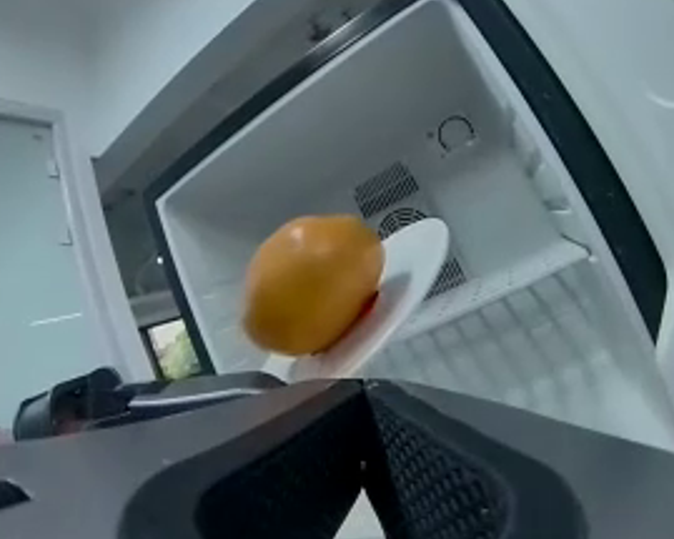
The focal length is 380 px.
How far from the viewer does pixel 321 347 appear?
195 millimetres

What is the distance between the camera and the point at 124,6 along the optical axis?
1.563 m

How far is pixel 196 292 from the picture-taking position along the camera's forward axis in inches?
16.10

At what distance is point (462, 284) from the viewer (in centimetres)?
47.6

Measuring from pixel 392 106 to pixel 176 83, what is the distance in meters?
1.464

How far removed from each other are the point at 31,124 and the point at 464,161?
6.652 ft

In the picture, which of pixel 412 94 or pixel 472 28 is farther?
pixel 412 94

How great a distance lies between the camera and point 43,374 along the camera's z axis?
127.5 centimetres

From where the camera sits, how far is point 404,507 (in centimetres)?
9.3

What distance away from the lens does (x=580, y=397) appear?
375mm

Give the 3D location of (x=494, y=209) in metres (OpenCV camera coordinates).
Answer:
(0.196, -0.071, 0.441)

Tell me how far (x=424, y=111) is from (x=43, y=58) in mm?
2233

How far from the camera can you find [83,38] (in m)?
1.784

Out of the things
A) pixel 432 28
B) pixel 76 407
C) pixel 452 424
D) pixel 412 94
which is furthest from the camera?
pixel 412 94

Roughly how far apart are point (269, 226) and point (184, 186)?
0.168m

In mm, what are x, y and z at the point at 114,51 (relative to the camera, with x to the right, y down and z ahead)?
(-1185, -1079, 1610)

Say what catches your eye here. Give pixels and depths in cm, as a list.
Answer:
- bun [314, 284]: 17.8 cm

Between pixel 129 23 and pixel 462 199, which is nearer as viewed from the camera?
pixel 462 199
